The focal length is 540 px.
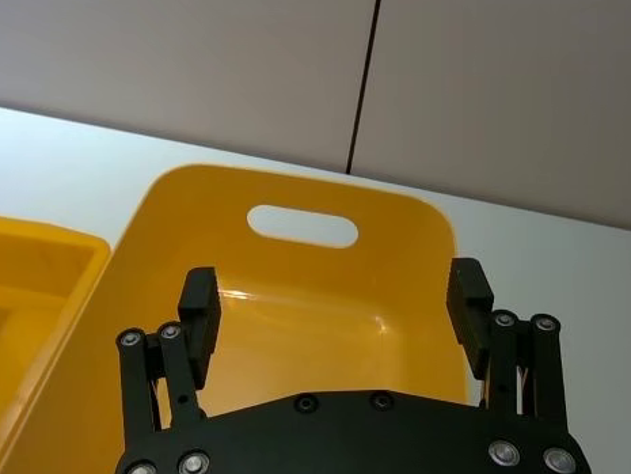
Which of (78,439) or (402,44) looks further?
(402,44)

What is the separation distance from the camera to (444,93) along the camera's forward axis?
17.72 inches

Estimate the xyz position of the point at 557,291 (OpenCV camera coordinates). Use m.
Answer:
(0.217, 0.049, 0.478)

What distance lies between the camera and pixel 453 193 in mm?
531

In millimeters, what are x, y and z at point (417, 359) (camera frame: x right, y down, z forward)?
(71, 86, 377)

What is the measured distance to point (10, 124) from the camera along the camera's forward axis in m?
0.543

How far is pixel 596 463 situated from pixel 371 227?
22.9 cm

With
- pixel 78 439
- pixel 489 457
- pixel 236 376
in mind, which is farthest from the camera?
pixel 236 376

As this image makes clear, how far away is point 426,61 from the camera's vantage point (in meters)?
0.433

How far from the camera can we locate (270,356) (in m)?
0.398

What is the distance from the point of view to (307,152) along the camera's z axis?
534 mm

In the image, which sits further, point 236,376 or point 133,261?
point 236,376

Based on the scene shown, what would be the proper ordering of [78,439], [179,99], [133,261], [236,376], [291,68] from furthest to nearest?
[179,99], [291,68], [236,376], [133,261], [78,439]

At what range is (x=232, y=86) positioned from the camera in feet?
1.621

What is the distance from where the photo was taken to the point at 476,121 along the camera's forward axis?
0.463 m

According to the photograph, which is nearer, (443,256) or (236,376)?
(443,256)

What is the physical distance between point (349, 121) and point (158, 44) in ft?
0.616

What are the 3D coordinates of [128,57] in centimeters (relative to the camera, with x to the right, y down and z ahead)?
(-17.7, -16.9, 49.7)

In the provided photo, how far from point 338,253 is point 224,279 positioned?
0.097 meters

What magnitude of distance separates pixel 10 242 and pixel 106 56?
22.1 cm

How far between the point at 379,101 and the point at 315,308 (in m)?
0.191

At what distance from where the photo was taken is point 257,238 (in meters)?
0.398

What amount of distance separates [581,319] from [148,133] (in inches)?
17.96
